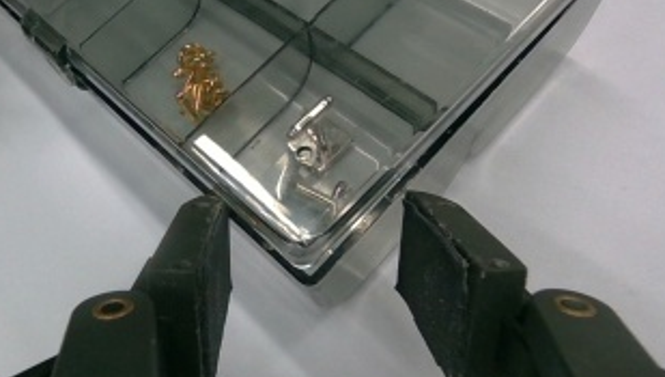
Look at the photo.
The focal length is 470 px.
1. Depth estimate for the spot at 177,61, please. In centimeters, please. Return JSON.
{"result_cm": 16.1}
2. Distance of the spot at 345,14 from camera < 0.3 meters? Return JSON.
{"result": true}
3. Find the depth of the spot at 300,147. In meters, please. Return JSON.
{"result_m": 0.157}
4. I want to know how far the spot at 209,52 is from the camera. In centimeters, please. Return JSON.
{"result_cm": 16.1}
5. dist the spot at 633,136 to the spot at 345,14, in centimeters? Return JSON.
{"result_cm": 9.8}
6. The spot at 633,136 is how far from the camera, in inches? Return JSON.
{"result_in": 5.9}
